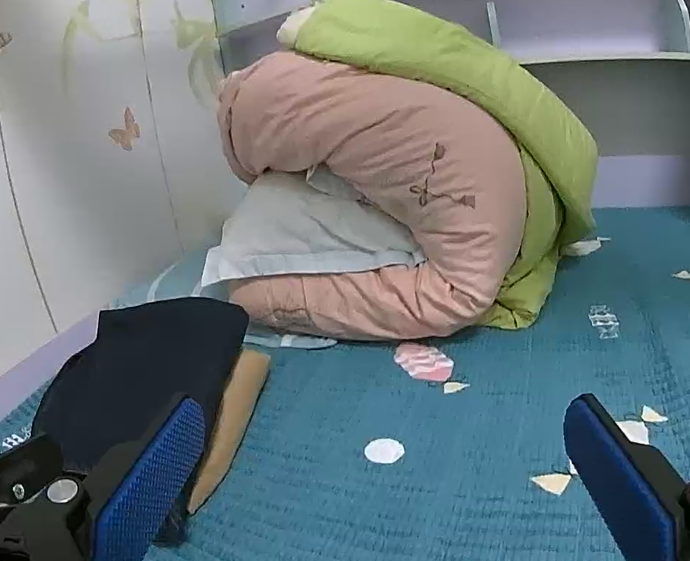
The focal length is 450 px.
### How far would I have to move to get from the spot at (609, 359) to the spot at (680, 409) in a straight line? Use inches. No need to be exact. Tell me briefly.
Approximately 5 inches.

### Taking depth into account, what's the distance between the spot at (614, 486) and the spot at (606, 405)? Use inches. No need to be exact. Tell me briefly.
Roughly 17 inches.

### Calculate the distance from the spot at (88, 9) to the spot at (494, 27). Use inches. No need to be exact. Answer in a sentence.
I'd say 34 inches.

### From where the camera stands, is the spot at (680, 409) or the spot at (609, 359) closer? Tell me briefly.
The spot at (680, 409), it seems.

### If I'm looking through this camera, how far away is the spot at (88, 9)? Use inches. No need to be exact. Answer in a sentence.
I'd say 28 inches.

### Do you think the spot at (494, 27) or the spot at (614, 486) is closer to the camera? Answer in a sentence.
That would be the spot at (614, 486).

